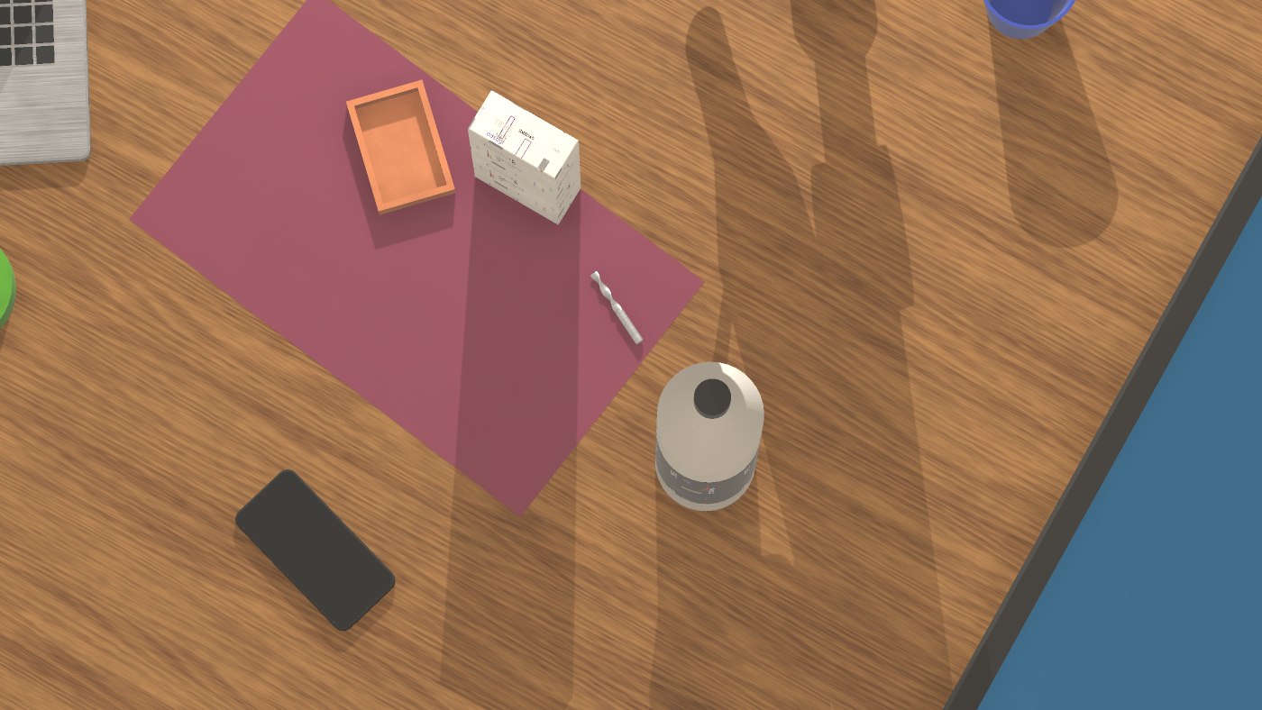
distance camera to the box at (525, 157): 3.6 m
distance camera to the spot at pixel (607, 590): 3.7 m
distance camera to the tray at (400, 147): 3.7 m
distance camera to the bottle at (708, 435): 3.4 m
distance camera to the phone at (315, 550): 3.7 m
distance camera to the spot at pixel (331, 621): 3.7 m
